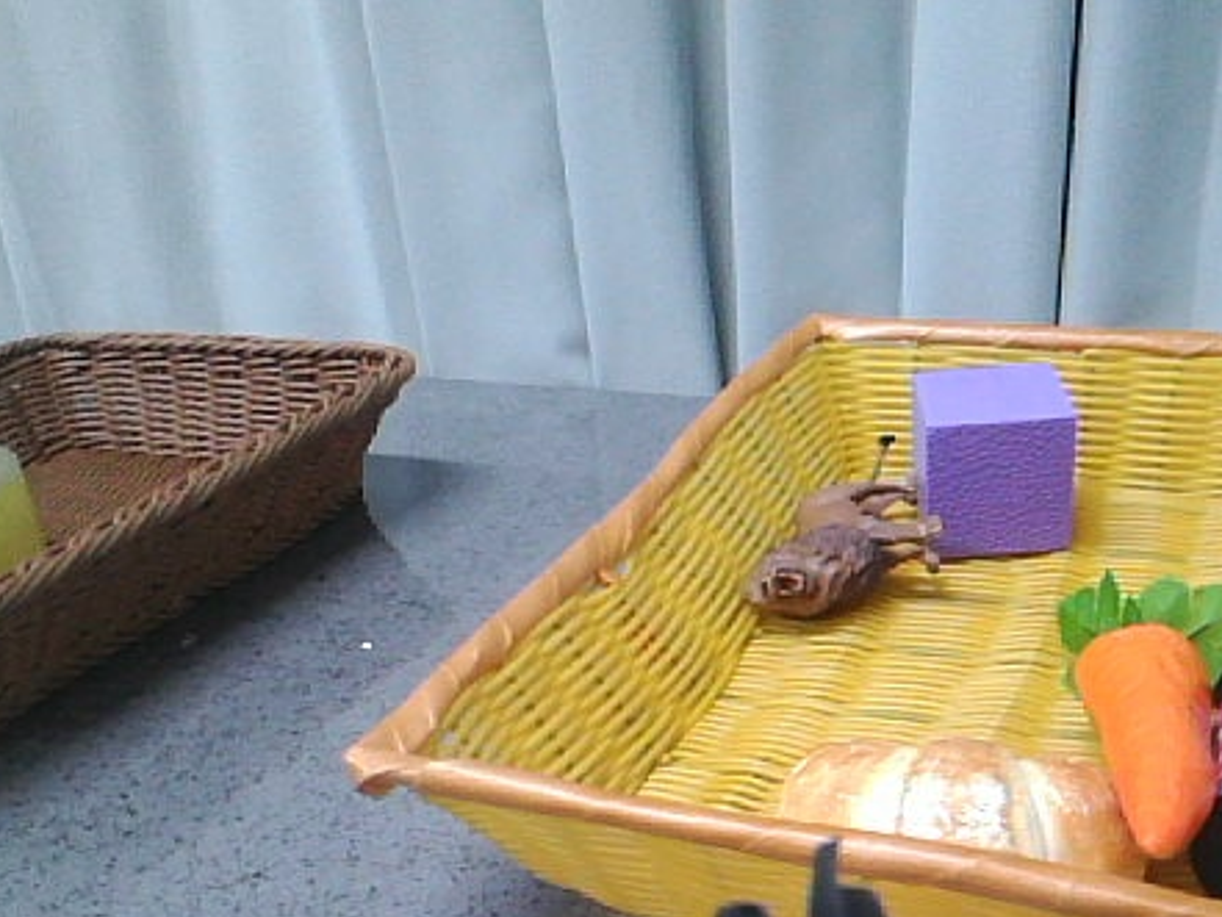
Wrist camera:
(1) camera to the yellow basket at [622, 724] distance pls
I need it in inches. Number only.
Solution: 17.4
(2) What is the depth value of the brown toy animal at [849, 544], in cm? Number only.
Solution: 52.3
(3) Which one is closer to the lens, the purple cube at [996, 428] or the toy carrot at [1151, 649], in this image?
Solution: toy carrot
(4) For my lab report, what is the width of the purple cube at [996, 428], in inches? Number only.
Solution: 2.5
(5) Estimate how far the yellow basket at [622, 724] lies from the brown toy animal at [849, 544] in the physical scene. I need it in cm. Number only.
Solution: 12.9
